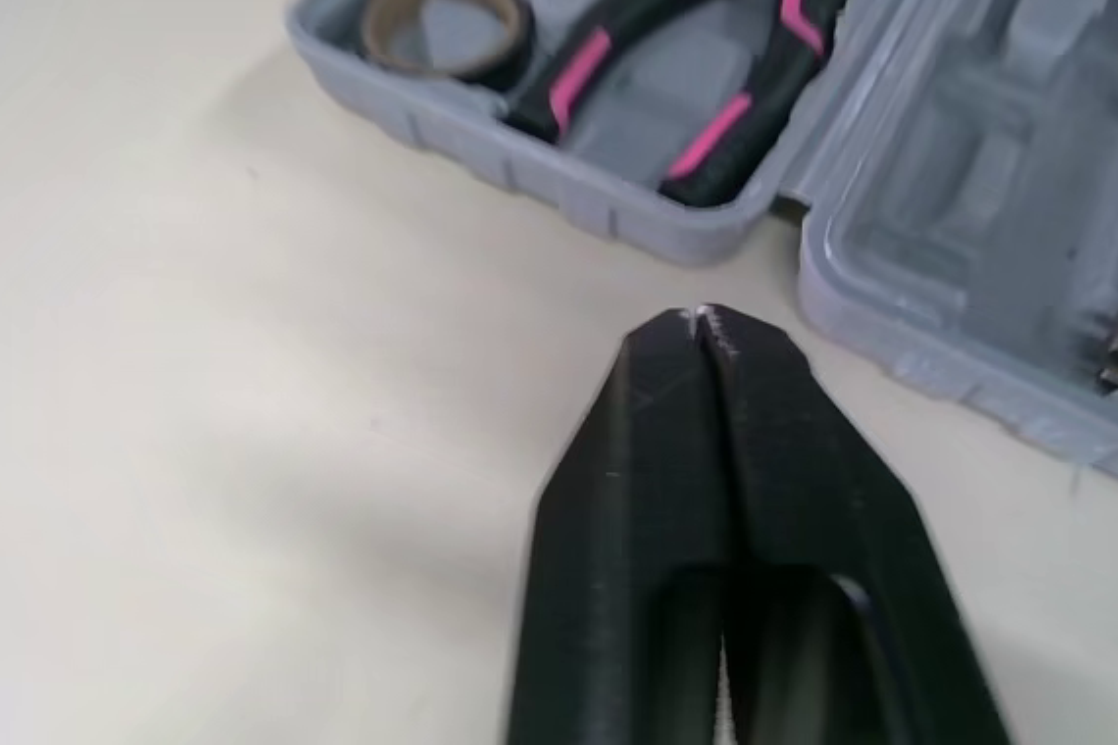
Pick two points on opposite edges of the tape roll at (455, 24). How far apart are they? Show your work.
Real size ≈ 4.1 cm
Opposite edges: (366, 8), (532, 39)
Size in pixels = sqrt((532 - 366)^2 + (39 - 8)^2) = 169 px
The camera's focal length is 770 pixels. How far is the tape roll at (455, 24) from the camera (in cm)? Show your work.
Depth = focal length * real size / size in pixels = 770 * 4.1 / 169 = 18.7 cm
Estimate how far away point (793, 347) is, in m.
0.083
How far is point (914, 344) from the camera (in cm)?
14.0
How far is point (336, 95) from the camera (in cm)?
17.7
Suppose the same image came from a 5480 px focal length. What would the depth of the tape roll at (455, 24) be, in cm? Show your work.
Depth = focal length * real size / size in pixels = 5480 * 4.1 / 169 = 132.9 cm
